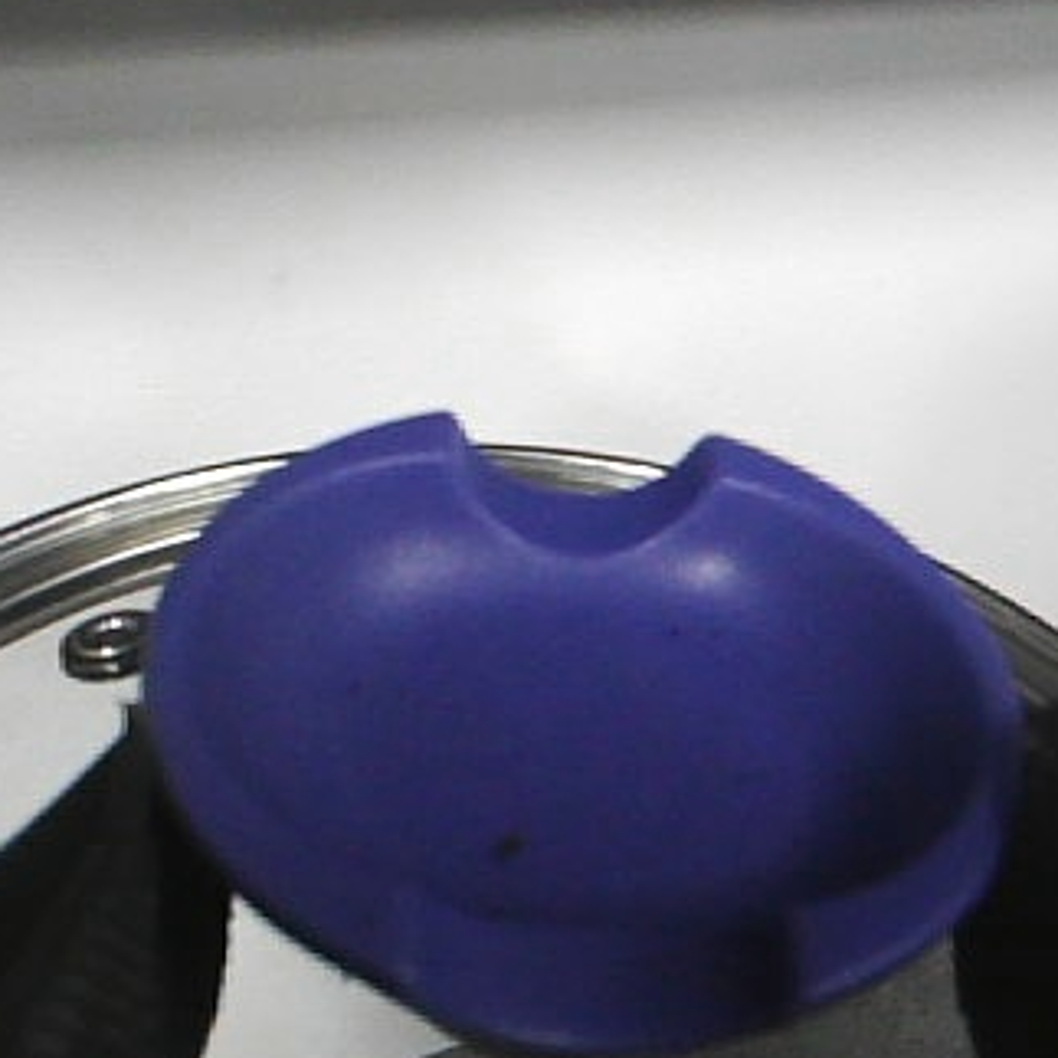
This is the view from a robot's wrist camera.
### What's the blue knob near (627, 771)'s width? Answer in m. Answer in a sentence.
It's about 0.054 meters across.

